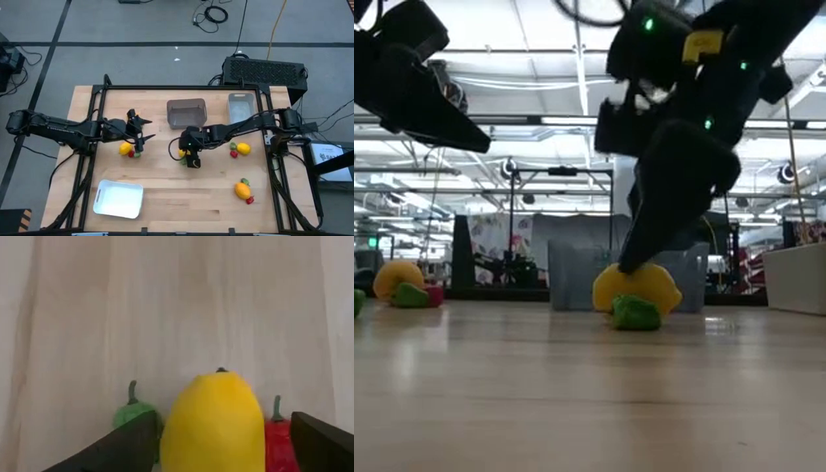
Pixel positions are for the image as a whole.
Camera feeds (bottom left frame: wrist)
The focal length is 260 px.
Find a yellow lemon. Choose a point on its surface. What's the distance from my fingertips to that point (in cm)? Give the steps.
Where the fingertips would meet: at (226, 424), depth ≈ 10.9 cm
Yellow lemon: at (212, 443), depth ≈ 9.7 cm
Forward = object depth - fingertip depth = 9.7 - 10.9 = -1.2 cm
Right of the fingertips ≈ -0.6 cm
Down from the fingertips ≈ 0.5 cm
Distance = sqrt(forward^2 + right^2 + down^2) = sqrt((-1.2)^2 + (-0.6)^2 + 0.5^2) = 1.4 cm
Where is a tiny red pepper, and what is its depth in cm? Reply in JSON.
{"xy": [281, 449], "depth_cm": 12.3}
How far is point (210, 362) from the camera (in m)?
0.154
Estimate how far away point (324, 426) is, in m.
0.092
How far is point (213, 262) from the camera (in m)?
0.165
